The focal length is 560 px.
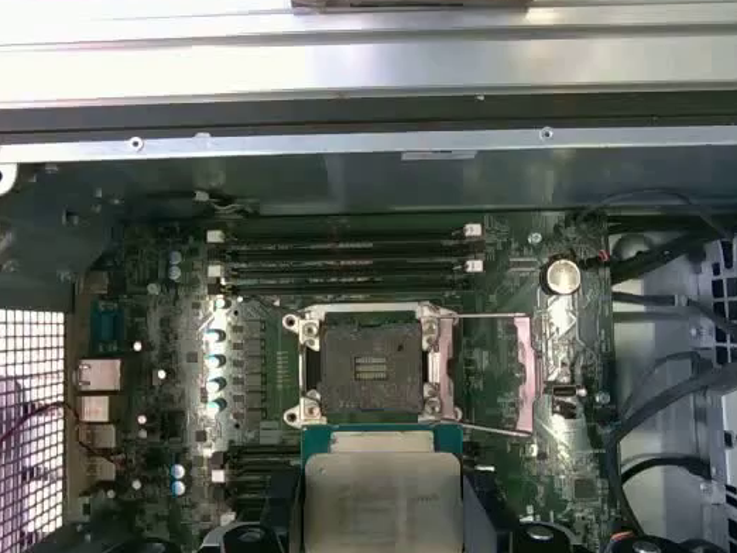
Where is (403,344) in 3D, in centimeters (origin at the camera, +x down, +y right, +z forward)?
(4.0, 2.0, 32.6)

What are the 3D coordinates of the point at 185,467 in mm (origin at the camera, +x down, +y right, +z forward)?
(111, -106, 321)

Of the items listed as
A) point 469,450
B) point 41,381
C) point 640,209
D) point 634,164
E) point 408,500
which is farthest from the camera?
point 640,209

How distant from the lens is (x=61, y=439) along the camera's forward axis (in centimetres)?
28.4

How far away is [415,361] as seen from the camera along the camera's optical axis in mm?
325

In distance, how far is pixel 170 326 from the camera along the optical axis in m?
0.33

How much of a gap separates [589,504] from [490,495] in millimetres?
225

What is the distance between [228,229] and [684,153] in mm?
233

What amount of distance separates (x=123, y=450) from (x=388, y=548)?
0.22 m

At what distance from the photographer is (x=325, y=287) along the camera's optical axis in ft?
1.08

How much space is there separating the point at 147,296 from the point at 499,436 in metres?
0.22

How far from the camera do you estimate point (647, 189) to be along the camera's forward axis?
0.954 feet

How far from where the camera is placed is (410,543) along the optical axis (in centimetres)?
15.5

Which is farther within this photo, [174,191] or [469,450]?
[469,450]

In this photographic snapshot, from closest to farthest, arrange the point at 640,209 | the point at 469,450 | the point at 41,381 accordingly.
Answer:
the point at 41,381 → the point at 469,450 → the point at 640,209

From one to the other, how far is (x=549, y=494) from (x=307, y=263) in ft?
0.64

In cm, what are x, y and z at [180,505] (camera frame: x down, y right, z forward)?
(13.4, -11.0, 32.0)

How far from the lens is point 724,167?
0.785 ft

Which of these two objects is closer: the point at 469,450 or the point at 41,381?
the point at 41,381

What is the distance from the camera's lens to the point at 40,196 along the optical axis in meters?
0.22

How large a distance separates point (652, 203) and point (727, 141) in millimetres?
146

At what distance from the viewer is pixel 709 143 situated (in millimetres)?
190

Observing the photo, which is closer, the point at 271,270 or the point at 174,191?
the point at 174,191
